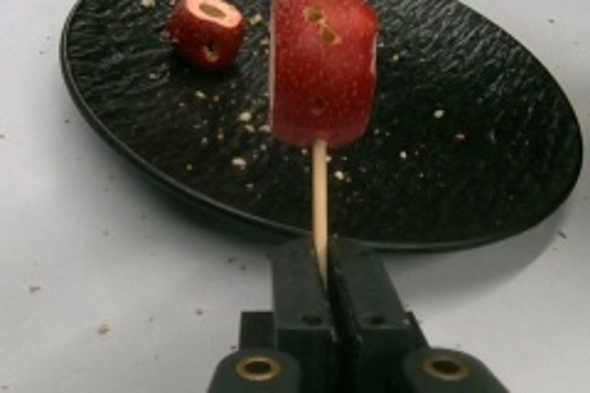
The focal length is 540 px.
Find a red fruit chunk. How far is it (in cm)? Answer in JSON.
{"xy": [205, 20], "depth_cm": 20.3}
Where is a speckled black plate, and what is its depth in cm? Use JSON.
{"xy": [458, 173], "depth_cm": 19.8}
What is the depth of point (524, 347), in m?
0.166
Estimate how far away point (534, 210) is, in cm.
17.6
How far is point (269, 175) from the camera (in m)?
0.178
